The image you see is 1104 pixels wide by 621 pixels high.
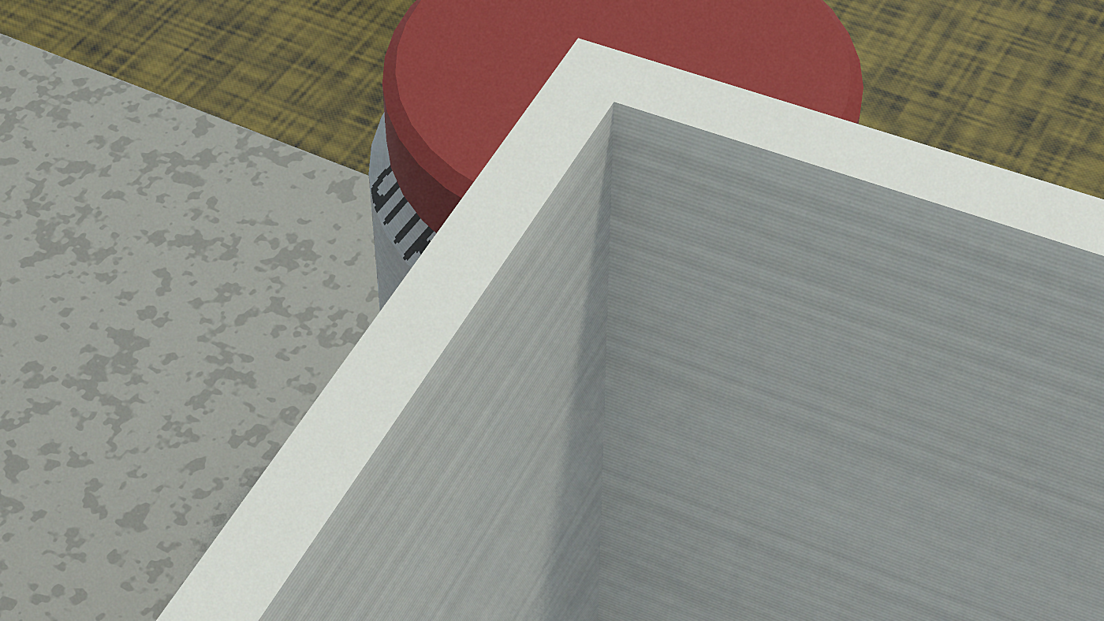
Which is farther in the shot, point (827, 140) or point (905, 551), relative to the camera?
point (905, 551)

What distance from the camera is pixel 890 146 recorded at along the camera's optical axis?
0.719 ft

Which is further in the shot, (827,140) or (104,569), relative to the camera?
(104,569)

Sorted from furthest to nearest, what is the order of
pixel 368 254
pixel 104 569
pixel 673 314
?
1. pixel 368 254
2. pixel 104 569
3. pixel 673 314

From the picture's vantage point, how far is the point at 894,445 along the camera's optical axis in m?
0.241

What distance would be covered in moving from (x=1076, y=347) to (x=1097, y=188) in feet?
3.839

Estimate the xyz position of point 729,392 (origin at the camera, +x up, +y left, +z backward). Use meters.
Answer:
(-0.009, -0.020, -0.247)

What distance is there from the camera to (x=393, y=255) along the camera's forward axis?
32.0cm

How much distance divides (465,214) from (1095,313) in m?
0.063

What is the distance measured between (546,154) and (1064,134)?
121.6 cm

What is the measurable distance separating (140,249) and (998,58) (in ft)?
3.509

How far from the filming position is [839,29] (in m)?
0.320

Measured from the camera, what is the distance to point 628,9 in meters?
0.323

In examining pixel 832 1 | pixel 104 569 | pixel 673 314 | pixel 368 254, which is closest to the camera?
pixel 673 314

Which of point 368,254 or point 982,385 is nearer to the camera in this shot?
point 982,385

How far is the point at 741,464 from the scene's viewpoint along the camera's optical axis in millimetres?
255

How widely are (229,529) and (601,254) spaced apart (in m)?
0.066

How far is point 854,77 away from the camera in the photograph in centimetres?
31.4

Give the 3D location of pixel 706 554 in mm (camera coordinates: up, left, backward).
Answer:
(-31, -19, -271)

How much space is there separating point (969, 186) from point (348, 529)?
0.235ft

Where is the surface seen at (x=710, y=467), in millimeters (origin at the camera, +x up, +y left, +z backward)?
(-19, -19, -258)

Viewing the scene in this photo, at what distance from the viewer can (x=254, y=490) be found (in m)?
0.189

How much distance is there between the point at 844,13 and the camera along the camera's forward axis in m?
1.466
